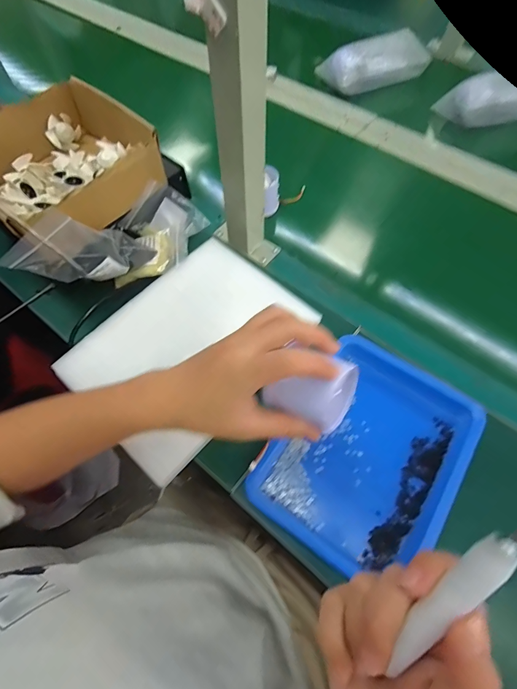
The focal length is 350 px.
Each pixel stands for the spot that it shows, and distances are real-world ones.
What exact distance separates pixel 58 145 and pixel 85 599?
576 mm

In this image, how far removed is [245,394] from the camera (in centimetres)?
22.7

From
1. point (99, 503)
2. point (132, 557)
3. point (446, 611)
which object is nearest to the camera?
point (446, 611)

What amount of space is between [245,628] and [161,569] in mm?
96

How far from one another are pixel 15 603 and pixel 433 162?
0.791 metres

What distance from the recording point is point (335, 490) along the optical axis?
35.9cm

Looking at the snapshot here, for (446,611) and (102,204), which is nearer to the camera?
(446,611)

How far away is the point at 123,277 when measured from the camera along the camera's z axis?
18.51 inches

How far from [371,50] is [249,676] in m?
0.962

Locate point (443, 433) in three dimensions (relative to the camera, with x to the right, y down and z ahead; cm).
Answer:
(20.2, 9.8, 38.2)

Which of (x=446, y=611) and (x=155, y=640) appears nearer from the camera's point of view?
(x=446, y=611)

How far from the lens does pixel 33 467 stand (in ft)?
0.998

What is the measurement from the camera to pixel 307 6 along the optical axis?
1072mm

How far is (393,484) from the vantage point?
359 millimetres

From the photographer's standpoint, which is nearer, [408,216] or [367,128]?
[367,128]

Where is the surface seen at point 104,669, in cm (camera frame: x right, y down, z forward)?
(-8.7, 18.3, 19.7)

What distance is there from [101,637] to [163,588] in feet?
0.302

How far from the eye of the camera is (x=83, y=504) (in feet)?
3.363

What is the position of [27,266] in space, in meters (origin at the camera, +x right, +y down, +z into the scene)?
(-0.269, -0.091, 0.408)

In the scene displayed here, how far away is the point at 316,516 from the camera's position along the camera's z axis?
34.8 cm

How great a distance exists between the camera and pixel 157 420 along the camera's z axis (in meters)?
0.265

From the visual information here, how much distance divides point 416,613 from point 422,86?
3.152 ft

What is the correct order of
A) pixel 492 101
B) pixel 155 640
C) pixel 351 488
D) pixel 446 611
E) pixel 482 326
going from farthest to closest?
1. pixel 482 326
2. pixel 492 101
3. pixel 351 488
4. pixel 155 640
5. pixel 446 611
